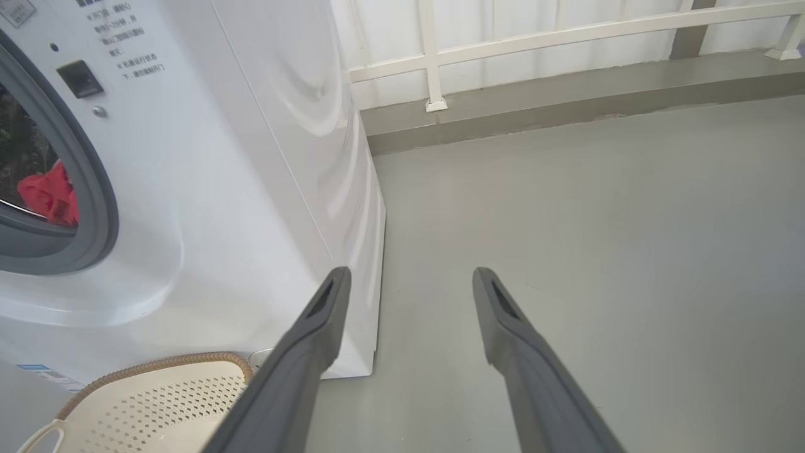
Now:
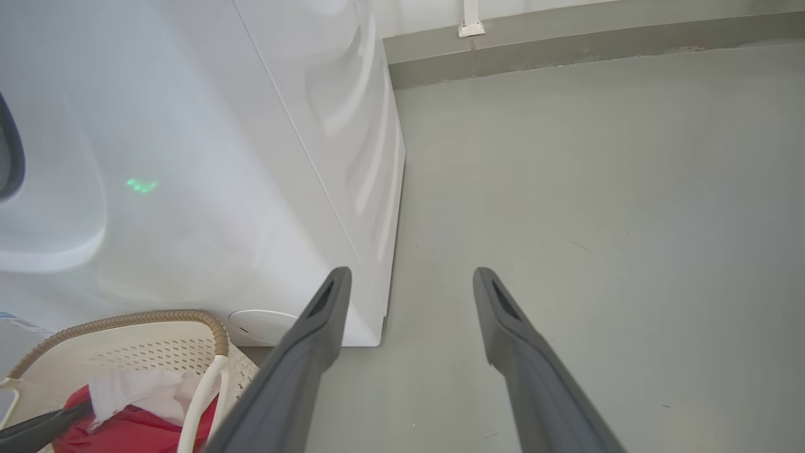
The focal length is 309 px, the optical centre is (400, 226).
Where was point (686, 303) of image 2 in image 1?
[608, 325]
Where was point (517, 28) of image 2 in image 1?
[474, 103]
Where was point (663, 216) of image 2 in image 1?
[590, 256]
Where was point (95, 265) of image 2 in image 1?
[151, 319]
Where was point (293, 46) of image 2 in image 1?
[309, 168]
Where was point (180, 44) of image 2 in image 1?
[258, 190]
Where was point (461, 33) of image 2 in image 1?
[428, 108]
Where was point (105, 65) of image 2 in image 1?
[211, 199]
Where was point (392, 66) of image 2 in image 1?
[371, 138]
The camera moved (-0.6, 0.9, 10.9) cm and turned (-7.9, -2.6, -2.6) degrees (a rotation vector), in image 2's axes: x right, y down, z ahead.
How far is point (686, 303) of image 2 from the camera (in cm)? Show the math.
In image 1: (608, 325)
Lens distortion: too large to triangulate
Depth ≈ 34.0 cm
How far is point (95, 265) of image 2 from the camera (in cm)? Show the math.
In image 1: (151, 319)
Lens distortion: too large to triangulate
Depth ≈ 25.8 cm
